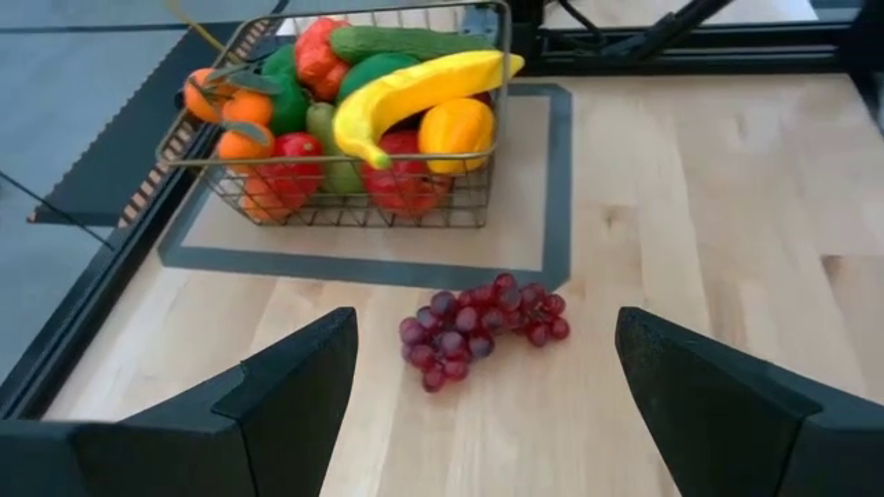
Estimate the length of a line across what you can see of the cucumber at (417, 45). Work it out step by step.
Physical size ~ 14.7 cm
Edges: (330, 45), (492, 45)
Size in the image = 492 - 330 = 162 px
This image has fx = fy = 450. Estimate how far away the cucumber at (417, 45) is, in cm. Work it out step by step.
Depth = focal length * physical size / size in the image = 450 * 14.7 / 162 = 40.8 cm
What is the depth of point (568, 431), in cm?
31.4
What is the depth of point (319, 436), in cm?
8.4
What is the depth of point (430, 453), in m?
0.318
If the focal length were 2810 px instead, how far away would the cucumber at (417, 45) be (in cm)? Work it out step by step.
Depth = focal length * physical size / size in the image = 2810 * 14.7 / 162 = 255.0 cm
